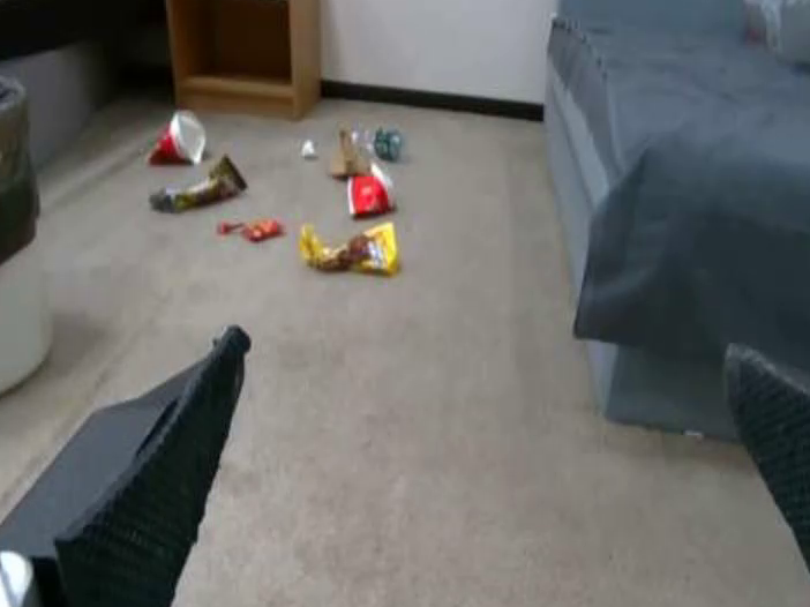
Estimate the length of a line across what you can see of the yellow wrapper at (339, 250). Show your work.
Actual size ≈ 17.8 cm
Edge pixels: (300, 251), (398, 249)
Size in the image = √((398 − 300)² + (251 − 249)²) = 98 px
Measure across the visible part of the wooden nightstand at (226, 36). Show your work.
Actual size ≈ 44.8 cm
Edge pixels: (170, 36), (319, 36)
Size in the image = 319 − 170 = 149 px
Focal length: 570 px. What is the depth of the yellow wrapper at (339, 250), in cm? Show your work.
Depth = focal length × actual size / size in the image = 570 × 17.8 / 98 = 103.5 cm
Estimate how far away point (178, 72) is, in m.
1.716
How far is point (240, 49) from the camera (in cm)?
191.1
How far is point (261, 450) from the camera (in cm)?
66.2
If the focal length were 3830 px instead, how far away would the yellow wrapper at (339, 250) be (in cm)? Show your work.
Depth = focal length × actual size / size in the image = 3830 × 17.8 / 98 = 695.7 cm
